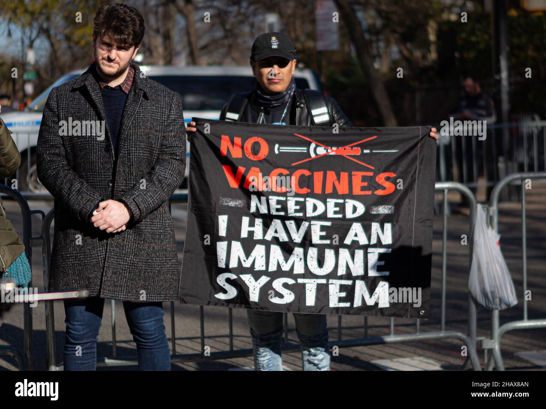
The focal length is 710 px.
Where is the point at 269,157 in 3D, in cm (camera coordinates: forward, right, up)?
(416, -2, 28)

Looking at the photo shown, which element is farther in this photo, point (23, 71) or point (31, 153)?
point (23, 71)

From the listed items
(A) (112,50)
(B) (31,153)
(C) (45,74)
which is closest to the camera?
(A) (112,50)

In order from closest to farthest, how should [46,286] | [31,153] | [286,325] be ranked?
[46,286], [286,325], [31,153]

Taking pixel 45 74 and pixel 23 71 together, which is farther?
pixel 45 74

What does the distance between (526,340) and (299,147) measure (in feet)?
8.62

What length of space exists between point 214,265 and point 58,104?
4.20 ft

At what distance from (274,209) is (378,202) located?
0.62 metres

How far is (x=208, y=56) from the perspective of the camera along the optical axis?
39245 mm

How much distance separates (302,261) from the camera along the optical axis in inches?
164

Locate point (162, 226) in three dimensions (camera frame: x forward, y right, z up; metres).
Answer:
(3.59, -0.56, -0.11)

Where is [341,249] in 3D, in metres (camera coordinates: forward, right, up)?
(4.20, 0.41, -0.26)

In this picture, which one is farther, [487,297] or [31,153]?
[31,153]

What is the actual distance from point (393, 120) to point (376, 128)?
44.8 ft

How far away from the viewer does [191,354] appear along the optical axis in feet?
15.2

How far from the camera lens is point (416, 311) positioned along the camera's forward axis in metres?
4.24

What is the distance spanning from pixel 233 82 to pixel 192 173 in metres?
8.05

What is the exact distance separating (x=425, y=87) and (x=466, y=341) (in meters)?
18.6

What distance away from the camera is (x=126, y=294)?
3.44 m

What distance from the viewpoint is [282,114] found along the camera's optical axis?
4.12 meters

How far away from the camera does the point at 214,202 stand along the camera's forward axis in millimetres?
4152

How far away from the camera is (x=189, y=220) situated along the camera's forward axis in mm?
4159

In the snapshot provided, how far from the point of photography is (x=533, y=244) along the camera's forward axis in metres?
8.80
